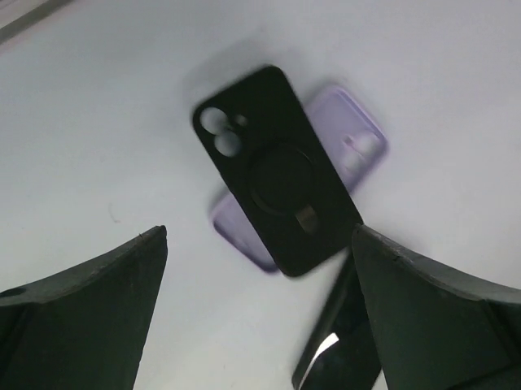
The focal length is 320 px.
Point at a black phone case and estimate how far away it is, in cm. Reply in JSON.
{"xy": [282, 179], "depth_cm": 23.4}
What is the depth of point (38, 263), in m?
0.227
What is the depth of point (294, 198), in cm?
23.8
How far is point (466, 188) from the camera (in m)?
0.292
